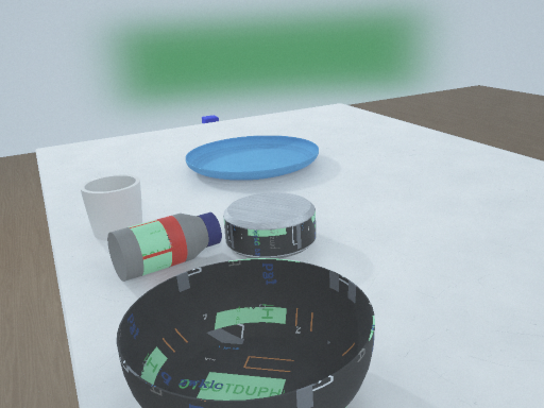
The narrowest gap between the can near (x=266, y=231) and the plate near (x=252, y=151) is 12 centimetres.
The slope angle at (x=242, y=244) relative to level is 90°.
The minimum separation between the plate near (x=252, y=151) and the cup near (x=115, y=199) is 13 centimetres.
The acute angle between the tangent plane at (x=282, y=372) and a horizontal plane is 0°.
